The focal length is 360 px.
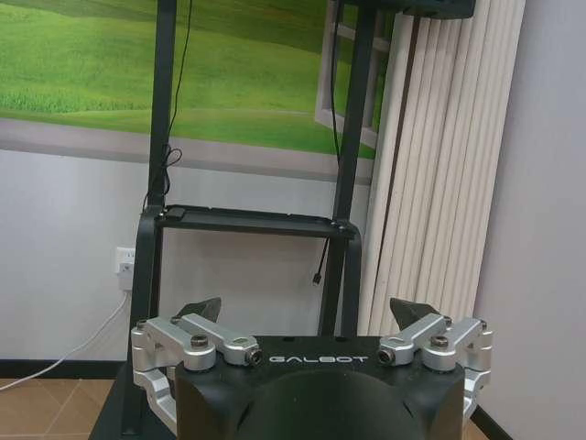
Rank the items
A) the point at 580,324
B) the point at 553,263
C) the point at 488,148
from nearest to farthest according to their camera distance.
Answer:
the point at 580,324
the point at 553,263
the point at 488,148

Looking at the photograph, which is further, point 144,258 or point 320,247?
point 320,247

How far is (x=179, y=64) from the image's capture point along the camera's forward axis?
39.89 inches

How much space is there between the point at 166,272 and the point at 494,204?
104.6 centimetres

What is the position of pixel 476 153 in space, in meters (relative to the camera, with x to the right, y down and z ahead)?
(0.554, -0.204, 1.043)

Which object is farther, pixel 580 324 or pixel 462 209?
pixel 462 209

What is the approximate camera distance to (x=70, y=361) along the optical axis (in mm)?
1114

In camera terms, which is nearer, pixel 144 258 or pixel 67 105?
pixel 144 258

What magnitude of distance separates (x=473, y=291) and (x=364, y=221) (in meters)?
0.40

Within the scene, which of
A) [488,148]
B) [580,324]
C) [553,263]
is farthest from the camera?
[488,148]

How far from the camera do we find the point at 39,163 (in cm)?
100.4

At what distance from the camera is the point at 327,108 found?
109.9cm

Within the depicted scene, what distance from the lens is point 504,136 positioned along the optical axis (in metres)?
1.08

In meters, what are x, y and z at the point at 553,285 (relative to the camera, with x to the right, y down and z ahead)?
(0.677, 0.159, 0.903)

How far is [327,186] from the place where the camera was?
1146 millimetres

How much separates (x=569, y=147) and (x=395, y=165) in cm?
42.2

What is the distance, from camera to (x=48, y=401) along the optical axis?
3.333 ft

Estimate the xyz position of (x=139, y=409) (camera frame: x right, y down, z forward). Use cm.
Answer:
(-34.1, 42.9, 82.0)

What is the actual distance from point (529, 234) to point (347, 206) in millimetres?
504

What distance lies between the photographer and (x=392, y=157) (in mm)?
1021

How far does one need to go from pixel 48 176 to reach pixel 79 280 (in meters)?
0.32

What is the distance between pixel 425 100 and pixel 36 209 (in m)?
1.15

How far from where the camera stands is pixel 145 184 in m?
1.06
